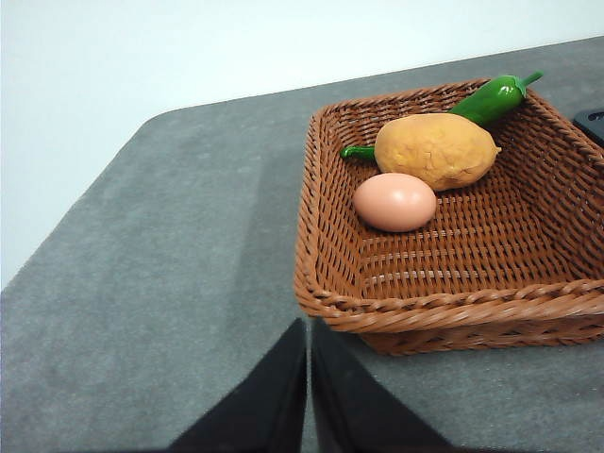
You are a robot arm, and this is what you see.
Q1. Distance of pixel x=192, y=285 relative to pixel x=101, y=160?
(a) 15.0 centimetres
(b) 53.9 centimetres
(c) 28.5 centimetres
A1. (b)

Q2. Distance of pixel x=39, y=25 relative to pixel x=225, y=43?
(a) 12.5 centimetres
(b) 5.7 centimetres
(c) 27.4 centimetres
(d) 60.4 centimetres
A2. (c)

Q3. Distance of pixel x=499, y=339 relative to pixel x=90, y=290?
(a) 116.5 centimetres
(b) 30.0 centimetres
(c) 15.2 centimetres
(d) 59.1 centimetres
A3. (b)

Q4. camera to pixel x=244, y=226 distance pls
(a) 71.5 centimetres
(b) 11.2 centimetres
(c) 20.8 centimetres
(d) 38.6 centimetres
A4. (d)

